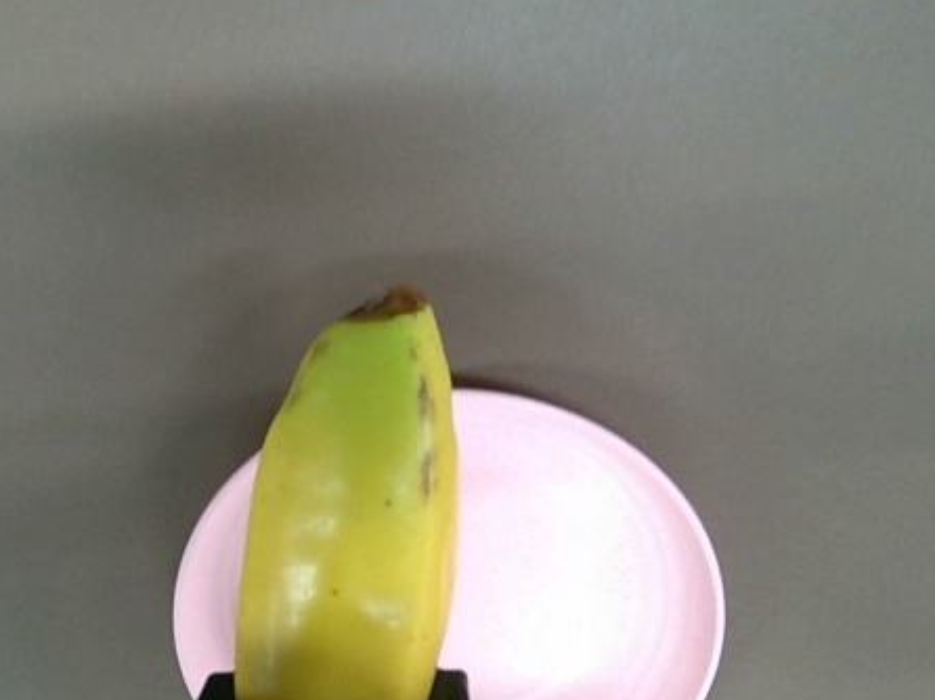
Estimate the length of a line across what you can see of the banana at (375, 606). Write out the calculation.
Actual size ~ 3.7 cm
Edge pixels: (240, 595), (449, 612)
Size in pixels = sqrt((449 - 240)**2 + (612 - 595)**2) = 210 px
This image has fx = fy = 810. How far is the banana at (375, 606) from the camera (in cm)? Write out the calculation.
Depth = focal length * actual size / size in pixels = 810 * 3.7 / 210 = 14.3 cm
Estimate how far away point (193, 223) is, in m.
0.26
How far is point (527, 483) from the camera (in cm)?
28.1
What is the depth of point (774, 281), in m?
0.26
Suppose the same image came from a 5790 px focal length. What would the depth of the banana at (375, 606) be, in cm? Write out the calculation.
Depth = focal length * actual size / size in pixels = 5790 * 3.7 / 210 = 102.0 cm
